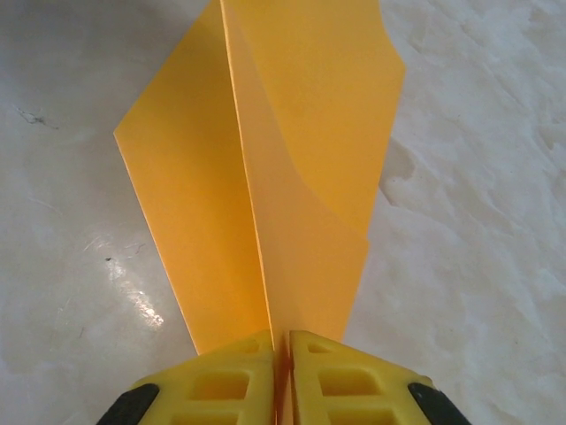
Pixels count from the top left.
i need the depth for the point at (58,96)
about 12.0cm

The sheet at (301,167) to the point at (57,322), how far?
about 9.3cm

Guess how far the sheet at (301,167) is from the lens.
about 13.4cm

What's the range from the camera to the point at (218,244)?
about 11.4cm

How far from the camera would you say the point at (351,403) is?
about 5.8cm

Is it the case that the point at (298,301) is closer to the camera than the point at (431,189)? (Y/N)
Y

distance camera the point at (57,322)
about 9.7cm

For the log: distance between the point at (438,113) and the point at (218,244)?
about 12.6cm

